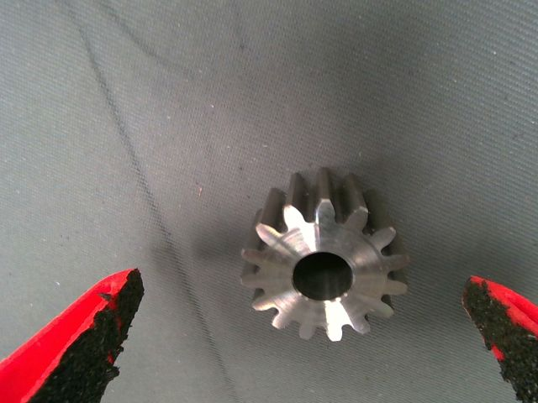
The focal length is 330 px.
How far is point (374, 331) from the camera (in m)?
0.12
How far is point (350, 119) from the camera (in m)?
0.09
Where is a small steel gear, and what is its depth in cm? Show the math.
Location: (329, 285)
Edge pixels: (287, 191), (353, 328)
Size in pixels = sqrt((353 - 287)^2 + (328 - 191)^2) = 152 px
Physical size ≈ 3.9 cm
Depth = focal length * physical size / size in pixels = 330 * 3.9 / 152 = 8.5 cm
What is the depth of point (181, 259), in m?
0.12
